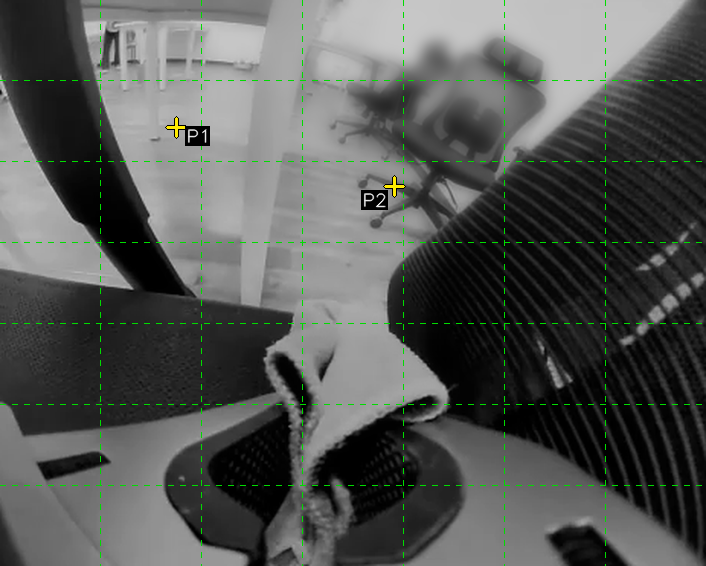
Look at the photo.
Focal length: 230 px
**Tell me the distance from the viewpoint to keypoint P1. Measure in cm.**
111

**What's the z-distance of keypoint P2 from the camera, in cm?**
126

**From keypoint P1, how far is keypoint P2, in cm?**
150

